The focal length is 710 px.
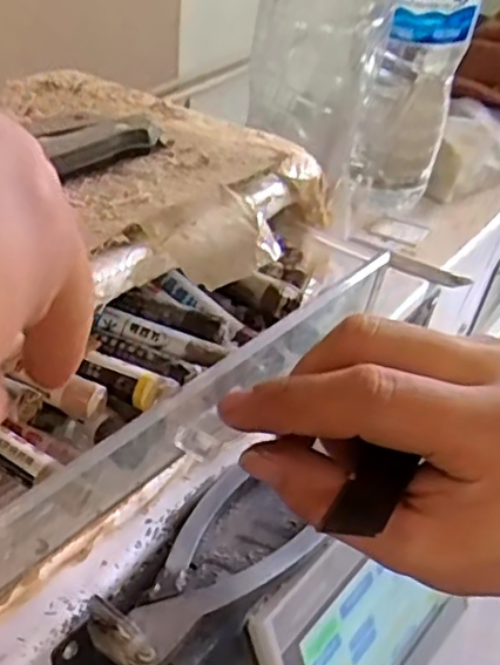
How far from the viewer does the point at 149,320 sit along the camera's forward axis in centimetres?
26.5

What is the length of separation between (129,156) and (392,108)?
31.4 cm

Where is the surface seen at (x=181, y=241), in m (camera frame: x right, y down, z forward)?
(-0.026, -0.029, 0.261)

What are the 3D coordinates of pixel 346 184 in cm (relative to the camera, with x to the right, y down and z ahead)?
(6.6, -10.3, 60.2)

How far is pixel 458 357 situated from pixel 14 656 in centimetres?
19.6

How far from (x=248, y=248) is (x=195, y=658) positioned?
0.536 ft

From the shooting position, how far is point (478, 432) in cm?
21.8

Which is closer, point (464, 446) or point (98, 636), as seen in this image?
point (464, 446)

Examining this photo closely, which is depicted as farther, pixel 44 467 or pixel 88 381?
pixel 88 381

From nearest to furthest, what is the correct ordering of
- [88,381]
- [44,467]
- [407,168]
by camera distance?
[44,467] < [88,381] < [407,168]

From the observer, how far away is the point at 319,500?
23.8 centimetres

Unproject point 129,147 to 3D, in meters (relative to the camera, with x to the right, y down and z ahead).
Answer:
(-0.050, -0.070, 0.302)

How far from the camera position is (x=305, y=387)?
22.5 cm

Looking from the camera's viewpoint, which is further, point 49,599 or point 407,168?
point 407,168

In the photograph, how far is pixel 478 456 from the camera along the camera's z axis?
0.220m

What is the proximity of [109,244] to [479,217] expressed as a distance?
16.76 inches

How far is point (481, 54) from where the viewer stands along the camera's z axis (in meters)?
0.698

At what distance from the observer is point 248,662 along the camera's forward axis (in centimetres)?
30.1

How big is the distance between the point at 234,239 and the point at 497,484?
12.1 cm

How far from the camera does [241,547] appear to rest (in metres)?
0.328

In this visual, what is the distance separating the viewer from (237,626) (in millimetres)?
297

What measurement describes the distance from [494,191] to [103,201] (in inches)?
18.08

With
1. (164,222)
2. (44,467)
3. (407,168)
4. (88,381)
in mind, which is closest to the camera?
(44,467)
